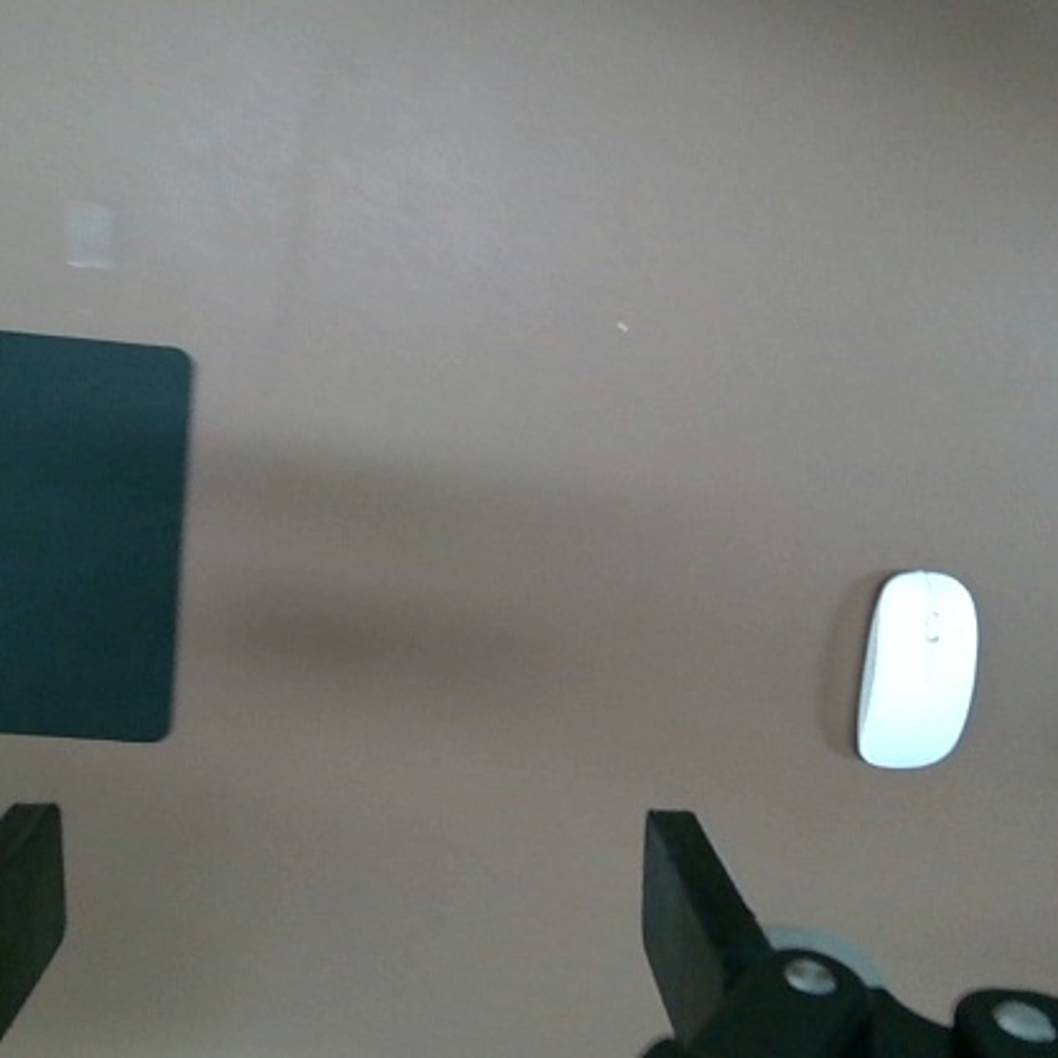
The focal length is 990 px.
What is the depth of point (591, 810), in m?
0.545
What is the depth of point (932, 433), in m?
0.531
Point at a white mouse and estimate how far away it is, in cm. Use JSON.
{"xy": [921, 644], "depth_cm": 52.5}
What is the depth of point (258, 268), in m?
0.487
